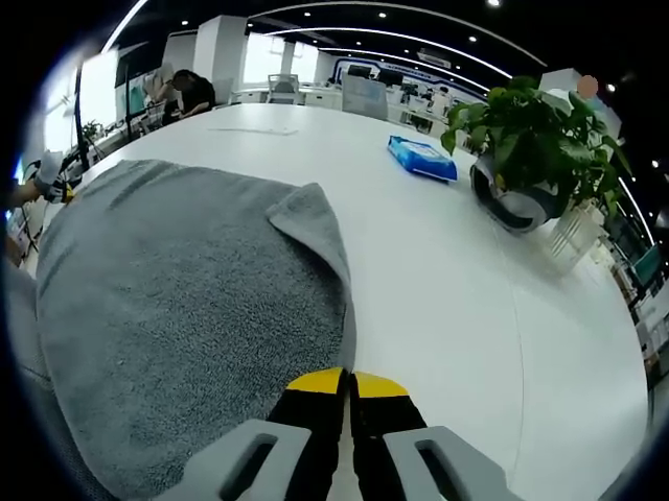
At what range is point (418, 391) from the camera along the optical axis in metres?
0.112

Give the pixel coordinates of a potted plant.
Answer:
(523, 157)

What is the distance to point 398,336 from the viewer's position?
0.137 m

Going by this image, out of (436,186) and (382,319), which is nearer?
(382,319)

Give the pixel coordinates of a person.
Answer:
(193, 92)

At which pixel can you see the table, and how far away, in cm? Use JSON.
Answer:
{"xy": [450, 303], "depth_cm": 16.4}

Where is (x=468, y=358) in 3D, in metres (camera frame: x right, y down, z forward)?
(0.091, 0.066, 0.130)

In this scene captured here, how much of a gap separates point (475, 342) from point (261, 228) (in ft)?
0.668

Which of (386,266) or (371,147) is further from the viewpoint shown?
(371,147)

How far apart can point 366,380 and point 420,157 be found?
0.387 metres

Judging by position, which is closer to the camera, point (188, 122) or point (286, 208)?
point (286, 208)

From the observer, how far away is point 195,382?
0.298 feet

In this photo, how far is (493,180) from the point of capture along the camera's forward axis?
0.278 m

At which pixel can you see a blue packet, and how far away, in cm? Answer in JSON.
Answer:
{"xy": [421, 157], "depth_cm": 35.2}

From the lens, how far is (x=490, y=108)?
25.9 centimetres

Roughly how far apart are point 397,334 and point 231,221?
0.174 m

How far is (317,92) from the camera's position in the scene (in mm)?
2104

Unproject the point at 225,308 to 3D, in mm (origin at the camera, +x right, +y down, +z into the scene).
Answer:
(-77, 27, 128)

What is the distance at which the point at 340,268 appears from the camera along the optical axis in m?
0.160

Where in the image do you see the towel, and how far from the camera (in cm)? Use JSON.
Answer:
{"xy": [178, 313], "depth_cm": 11.7}

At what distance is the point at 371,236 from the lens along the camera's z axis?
206mm

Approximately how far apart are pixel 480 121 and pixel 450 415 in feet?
1.505
